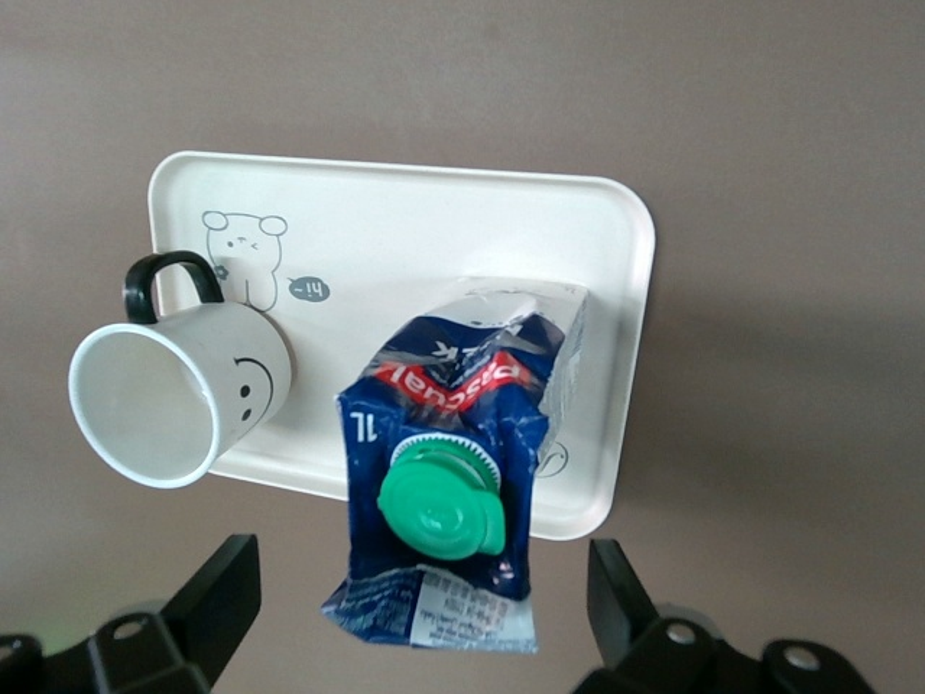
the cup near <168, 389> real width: 11cm
